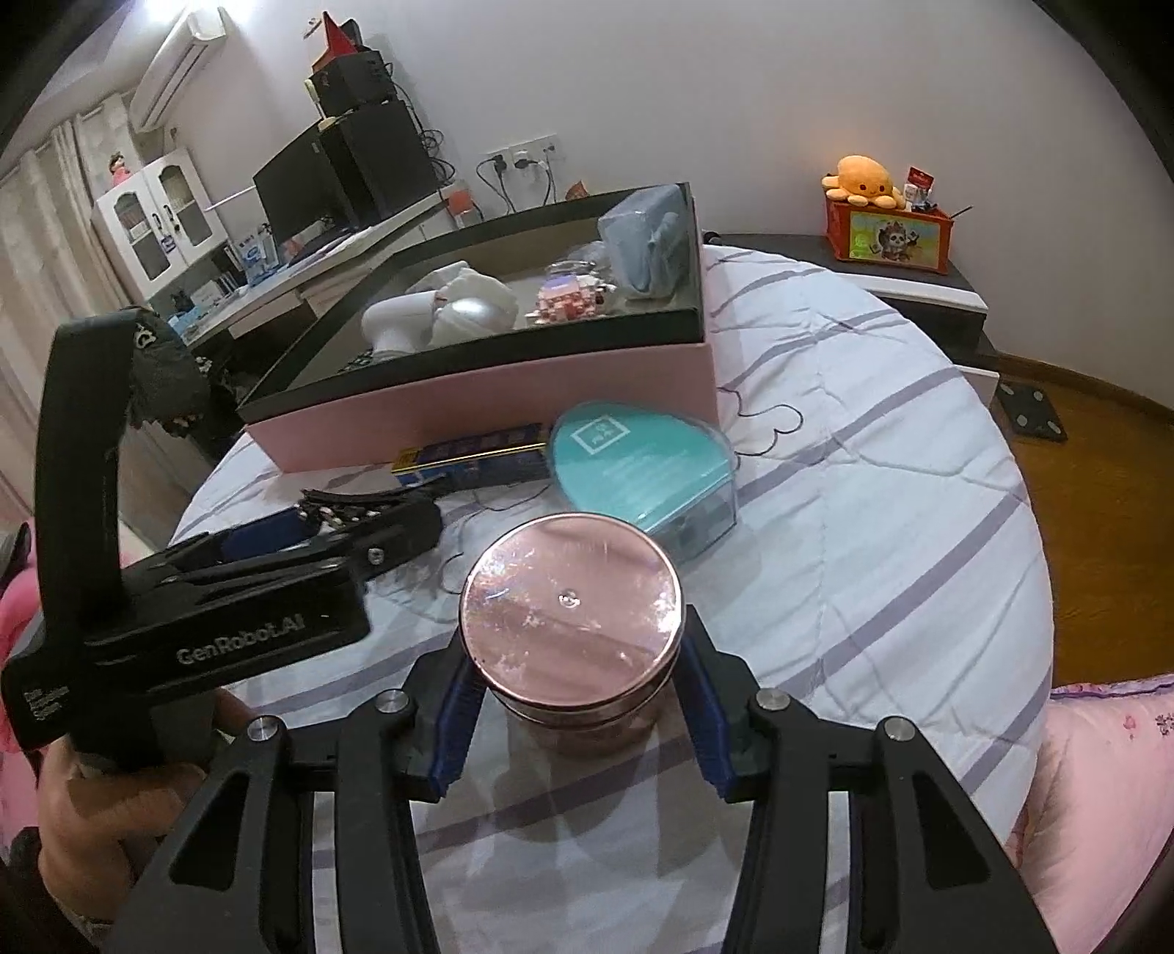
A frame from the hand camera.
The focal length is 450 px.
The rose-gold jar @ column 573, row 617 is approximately 0.05 meters in width.
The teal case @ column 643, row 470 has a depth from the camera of 0.14 meters.
